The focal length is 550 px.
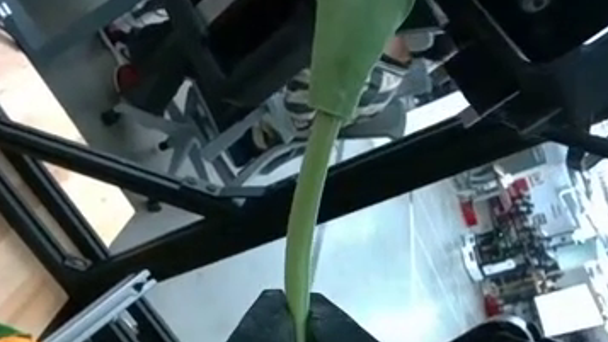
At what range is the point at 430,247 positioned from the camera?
5.462m

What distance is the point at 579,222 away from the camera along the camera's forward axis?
4.978 metres

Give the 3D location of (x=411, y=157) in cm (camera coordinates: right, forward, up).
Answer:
(8.2, 44.2, 1.0)

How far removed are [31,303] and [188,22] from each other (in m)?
0.454

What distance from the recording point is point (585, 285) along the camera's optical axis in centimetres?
488.9

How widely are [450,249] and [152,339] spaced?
5418 millimetres

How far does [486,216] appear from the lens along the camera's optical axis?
5483mm

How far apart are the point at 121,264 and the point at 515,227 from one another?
17.141 feet

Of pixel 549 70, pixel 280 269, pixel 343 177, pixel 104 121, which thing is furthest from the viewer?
pixel 280 269

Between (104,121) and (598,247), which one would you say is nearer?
(104,121)

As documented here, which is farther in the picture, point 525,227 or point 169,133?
point 525,227

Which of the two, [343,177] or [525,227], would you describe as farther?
[525,227]

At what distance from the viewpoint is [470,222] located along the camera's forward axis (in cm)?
558.4

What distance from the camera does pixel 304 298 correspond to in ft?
0.308

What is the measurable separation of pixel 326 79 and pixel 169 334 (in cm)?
63.0

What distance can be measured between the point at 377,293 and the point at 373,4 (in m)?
4.285

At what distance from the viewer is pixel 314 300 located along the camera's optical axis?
10.0 centimetres

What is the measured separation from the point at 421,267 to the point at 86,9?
13.322ft

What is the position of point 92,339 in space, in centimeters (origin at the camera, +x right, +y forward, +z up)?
(-24.3, 59.8, -19.3)

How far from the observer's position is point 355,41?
3.65 inches

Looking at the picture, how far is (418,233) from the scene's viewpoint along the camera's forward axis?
17.677 ft

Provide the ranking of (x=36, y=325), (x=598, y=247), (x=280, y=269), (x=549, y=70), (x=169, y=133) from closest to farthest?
(x=549, y=70) → (x=36, y=325) → (x=169, y=133) → (x=280, y=269) → (x=598, y=247)

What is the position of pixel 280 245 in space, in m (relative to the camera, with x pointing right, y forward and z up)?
(-0.145, 3.202, -0.440)
